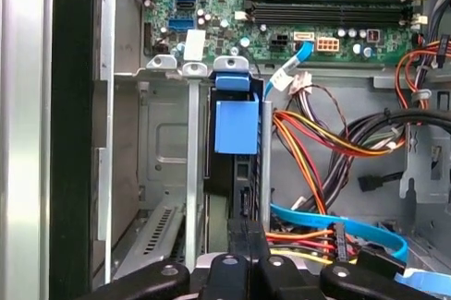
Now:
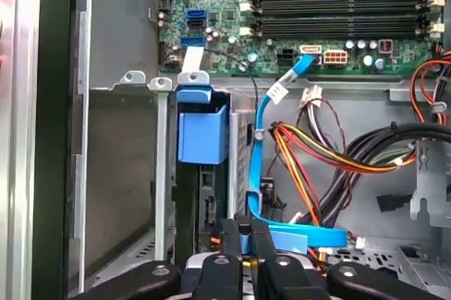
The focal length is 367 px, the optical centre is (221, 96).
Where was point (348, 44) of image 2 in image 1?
[340, 32]
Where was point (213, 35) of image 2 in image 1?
[206, 18]
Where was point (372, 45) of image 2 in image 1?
[362, 34]
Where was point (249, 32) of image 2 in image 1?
[244, 17]
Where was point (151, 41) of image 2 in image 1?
[135, 21]
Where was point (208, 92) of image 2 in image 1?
[247, 79]
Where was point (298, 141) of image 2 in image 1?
[302, 127]
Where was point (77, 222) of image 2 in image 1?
[101, 223]
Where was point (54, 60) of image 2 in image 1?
[73, 40]
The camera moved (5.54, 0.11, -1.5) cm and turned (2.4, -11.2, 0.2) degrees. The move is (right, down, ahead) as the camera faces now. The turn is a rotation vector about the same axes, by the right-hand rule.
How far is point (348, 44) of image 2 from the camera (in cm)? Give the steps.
Match in image 1: (340, 32)
Lens distortion: small
With the camera's turn undone = (340, 32) rotated by (-2.4, 11.2, -0.2) degrees = (424, 42)
Parallax in x = 424 - 348 = 76 px
Pixels from centre = 424 - 221 = 203 px
Depth = (focal length * move right - pixels from centre * move ahead) / parallax = (367 * 5.54 - 203 * (-1.5)) / 76 = (2033.18 - (-304.5)) / 76 = 2337.68 / 76 = 30.8 cm
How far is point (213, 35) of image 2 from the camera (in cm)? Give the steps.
Match in image 1: (206, 18)
Lens distortion: small
With the camera's turn undone = (206, 18) rotated by (-2.4, 11.2, -0.2) degrees = (278, 33)
Parallax in x = 278 - 213 = 65 px
Pixels from centre = 278 - 221 = 57 px
Depth = (focal length * move right - pixels from centre * move ahead) / parallax = (367 * 5.54 - 57 * (-1.5)) / 65 = (2033.18 - (-85.5)) / 65 = 2118.68 / 65 = 32.6 cm
